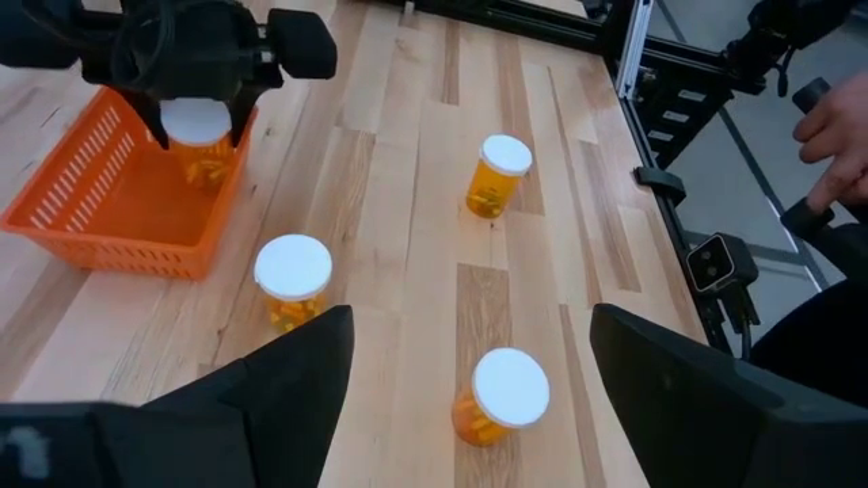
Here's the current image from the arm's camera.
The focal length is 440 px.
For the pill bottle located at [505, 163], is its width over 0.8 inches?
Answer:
Yes
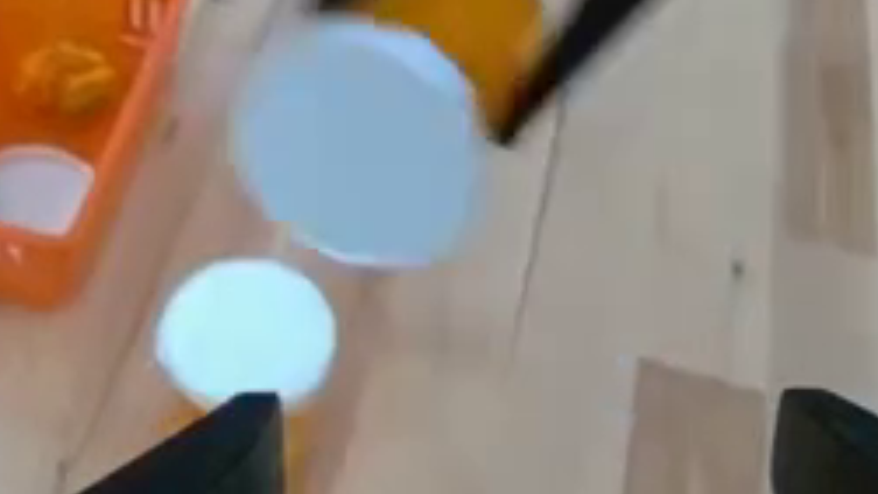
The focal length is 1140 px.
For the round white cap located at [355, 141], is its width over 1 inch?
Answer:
Yes
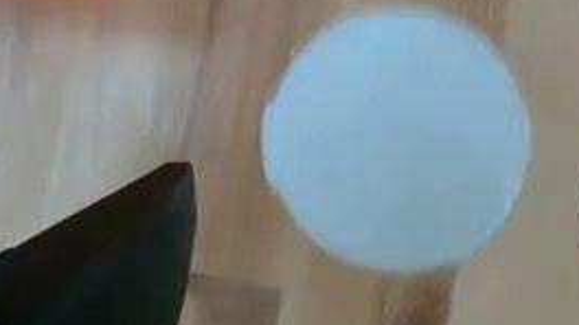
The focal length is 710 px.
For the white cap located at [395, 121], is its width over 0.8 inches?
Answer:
Yes
